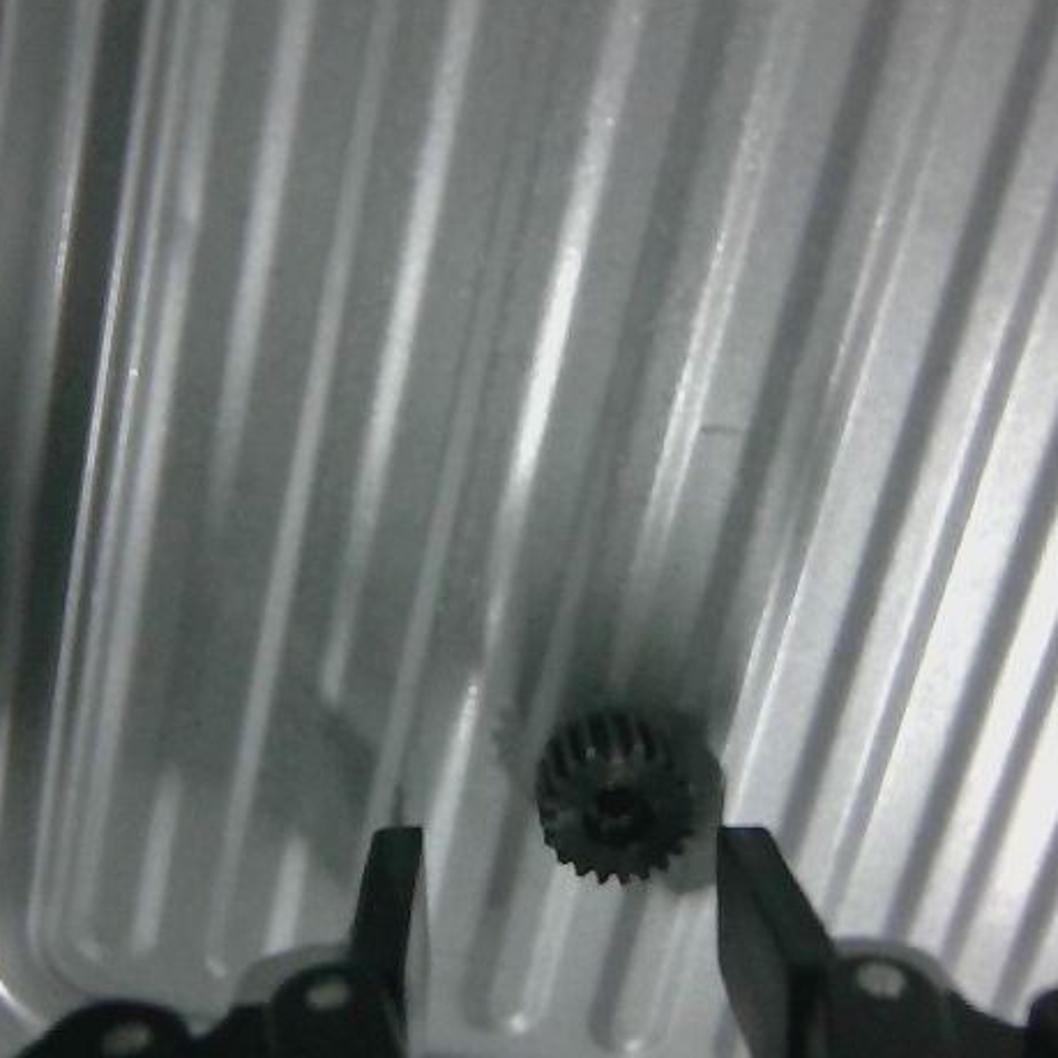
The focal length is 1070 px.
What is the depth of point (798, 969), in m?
0.12
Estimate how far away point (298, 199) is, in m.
0.14
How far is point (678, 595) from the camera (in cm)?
15.2
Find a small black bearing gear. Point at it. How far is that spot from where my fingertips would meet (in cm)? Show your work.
Where the fingertips would meet: at (569, 890), depth ≈ 16.0 cm
Small black bearing gear: at (611, 782), depth ≈ 14.6 cm
Forward = object depth − fingertip depth = 14.6 − 16.0 = -1.4 cm
Right of the fingertips ≈ 0.5 cm
Down from the fingertips ≈ -2.0 cm
Total distance = √(forward² + right² + down²) = √((-1.4)² + 0.5² + (-2.0)²) = 2.5 cm
